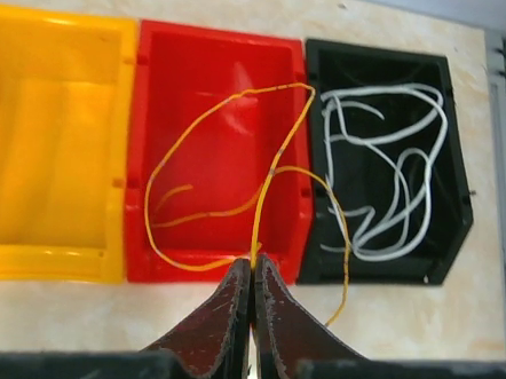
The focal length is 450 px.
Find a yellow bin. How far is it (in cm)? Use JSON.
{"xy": [15, 187], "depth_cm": 33.7}
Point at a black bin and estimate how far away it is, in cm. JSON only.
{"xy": [338, 65], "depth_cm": 34.9}
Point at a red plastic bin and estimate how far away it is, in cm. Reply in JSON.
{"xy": [192, 66], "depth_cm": 34.8}
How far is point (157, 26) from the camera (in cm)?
31.4
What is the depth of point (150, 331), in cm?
33.0
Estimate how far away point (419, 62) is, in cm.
35.3
